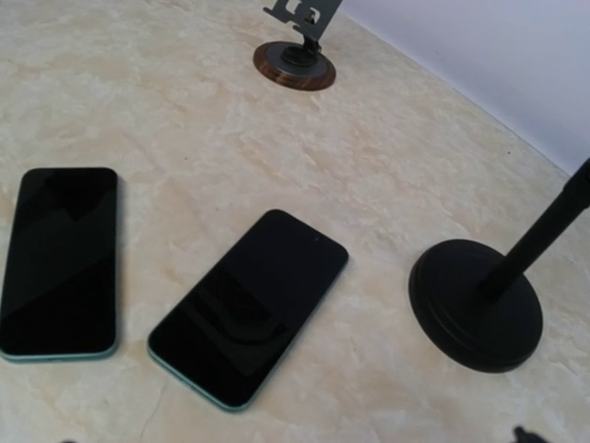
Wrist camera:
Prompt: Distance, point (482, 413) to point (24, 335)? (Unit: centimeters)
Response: roughly 28.9 cm

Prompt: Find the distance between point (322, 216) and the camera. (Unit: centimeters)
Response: roughly 36.9 cm

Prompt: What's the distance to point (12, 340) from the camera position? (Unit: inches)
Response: roughly 9.3 in

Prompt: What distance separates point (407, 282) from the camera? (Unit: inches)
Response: roughly 13.6 in

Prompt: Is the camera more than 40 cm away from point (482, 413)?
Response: no

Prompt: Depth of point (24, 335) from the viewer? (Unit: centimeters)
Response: roughly 24.0 cm

